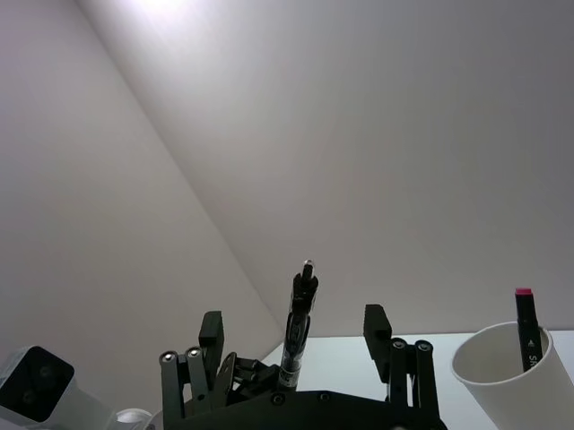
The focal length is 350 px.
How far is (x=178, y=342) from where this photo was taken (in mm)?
841

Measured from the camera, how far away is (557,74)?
1.130 feet

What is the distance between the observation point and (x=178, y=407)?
4.84 inches

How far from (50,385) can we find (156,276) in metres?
0.608

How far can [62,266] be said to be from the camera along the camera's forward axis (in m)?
0.722

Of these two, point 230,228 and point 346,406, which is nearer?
point 346,406

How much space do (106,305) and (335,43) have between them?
2.258 ft

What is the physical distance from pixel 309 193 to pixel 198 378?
0.566m

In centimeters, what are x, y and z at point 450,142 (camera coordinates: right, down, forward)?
(21.4, -9.3, 45.1)

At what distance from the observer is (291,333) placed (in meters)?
0.174

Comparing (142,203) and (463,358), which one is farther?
(142,203)

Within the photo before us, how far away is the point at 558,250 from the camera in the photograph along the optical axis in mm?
418

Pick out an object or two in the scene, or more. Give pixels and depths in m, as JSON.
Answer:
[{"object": "pen", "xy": [300, 313], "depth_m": 0.163}]

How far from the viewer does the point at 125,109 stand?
0.881 m

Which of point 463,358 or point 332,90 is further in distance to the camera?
point 332,90

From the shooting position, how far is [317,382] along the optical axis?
706mm

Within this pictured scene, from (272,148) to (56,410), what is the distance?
1.789 ft

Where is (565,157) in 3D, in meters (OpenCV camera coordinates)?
(0.298, -0.062, 0.370)
